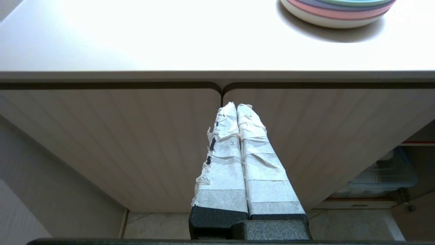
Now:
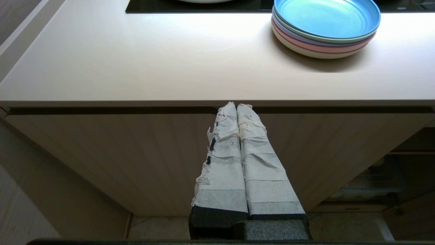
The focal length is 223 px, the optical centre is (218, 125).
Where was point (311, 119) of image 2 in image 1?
[323, 96]
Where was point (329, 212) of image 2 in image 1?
[334, 209]
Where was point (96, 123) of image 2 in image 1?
[81, 101]
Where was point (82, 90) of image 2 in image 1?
[64, 60]
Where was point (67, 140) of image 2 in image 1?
[52, 123]
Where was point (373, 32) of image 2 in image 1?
out of view
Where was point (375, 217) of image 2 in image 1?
[383, 215]
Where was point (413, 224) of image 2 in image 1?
[425, 221]
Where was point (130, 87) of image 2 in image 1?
[119, 57]
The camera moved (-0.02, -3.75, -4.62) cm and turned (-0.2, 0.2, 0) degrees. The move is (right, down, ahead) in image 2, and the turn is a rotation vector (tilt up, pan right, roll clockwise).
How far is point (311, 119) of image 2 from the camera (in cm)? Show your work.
Match in image 1: (323, 96)
Lens distortion: small
Without the rotation = (323, 96) rotated by (0.2, -0.2, 0) degrees = (322, 95)
Shift in y = 95 − 119 = -24 px
Pixels from centre = 95 − 125 = -30 px
Depth = (focal length × move down − pixels from centre × move ahead) / shift = (223 × (-3.75) − (-30) × (-4.62)) / (-24) = (-836.25 − 138.6) / (-24) = -974.85 / (-24) = 40.6 cm
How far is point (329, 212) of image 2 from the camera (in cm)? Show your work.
Match in image 1: (334, 209)
Lens distortion: small
Without the rotation = (334, 209) rotated by (0.2, -0.2, 0) degrees = (333, 208)
Shift in x = 333 − 329 = 4 px, too small to triangulate
Estimated depth ≈ 114.2 cm
